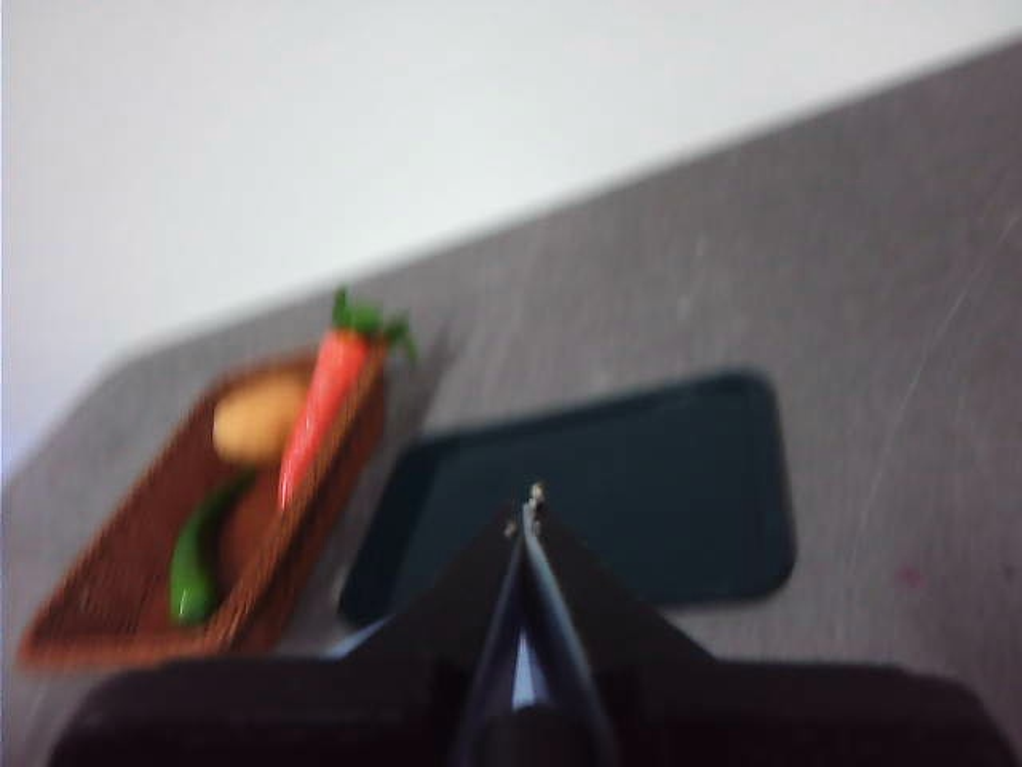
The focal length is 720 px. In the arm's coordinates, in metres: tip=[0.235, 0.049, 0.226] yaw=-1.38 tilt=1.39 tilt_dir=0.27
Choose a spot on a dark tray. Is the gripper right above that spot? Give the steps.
Dark tray: pixel (609, 480)
Where the gripper would land: below the image
Gap right in the image ≈ -0.025 m
Gap up in the image ≈ 0.242 m
Image right, in the arm's axes = (cos(yaw), sin(yaw)) = (cos(-1.38), sin(-1.38)) = (0.190, -0.982)
Image up, in the arm's axes = (-sin(yaw), cos(yaw)) = (0.982, 0.190)
Move = gap right × image right + gap up × image up = -0.025 × (0.190, -0.982) + 0.242 × (0.982, 0.190) = (0.233, 0.071) m
Goal = tip + move = (0.235, 0.049) + (0.233, 0.071) = (0.468, 0.120) m
Length of the move = √(0.233² + 0.071²) = 0.244 m
Lined up (within 0.02 m)? 0.244 ≥ 0.02, so no
